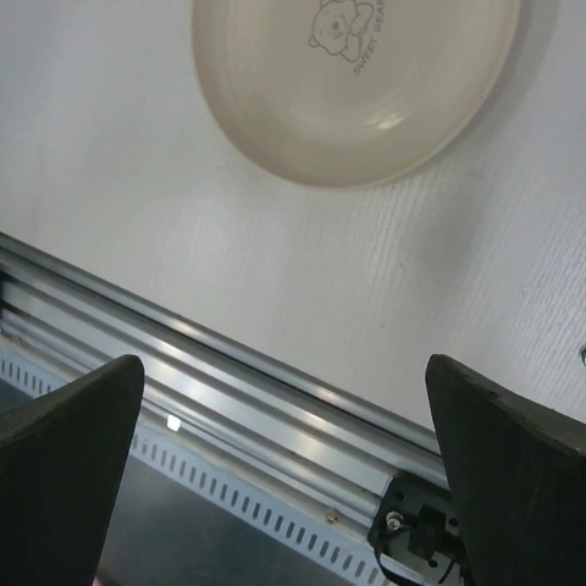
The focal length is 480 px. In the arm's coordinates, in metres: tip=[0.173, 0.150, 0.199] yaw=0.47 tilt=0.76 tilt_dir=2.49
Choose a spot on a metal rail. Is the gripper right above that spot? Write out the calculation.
Metal rail: at (271, 391)
Where the gripper would land: (395, 275)
Offset right in the picture ≈ -0.094 m
Offset up in the picture ≈ -0.101 m
Picture right, in the arm's axes = (cos(yaw), sin(yaw)) = (cos(0.47), sin(0.47)) = (0.892, 0.453)
Picture up, in the arm's axes = (-sin(yaw), cos(yaw)) = (-0.453, 0.892)
Move = offset right * picture right + offset up * picture up = -0.094 * (0.892, 0.453) + (-0.101) * (-0.453, 0.892) = (-0.038, -0.133) m
Target = tip + move = (0.173, 0.150) + (-0.038, -0.133) = (0.135, 0.017) m
Distance to move = sqrt((-0.038)^2 + (-0.133)^2) = 0.138 m
Lined up (within 0.02 m)? 0.138 >= 0.02, so no
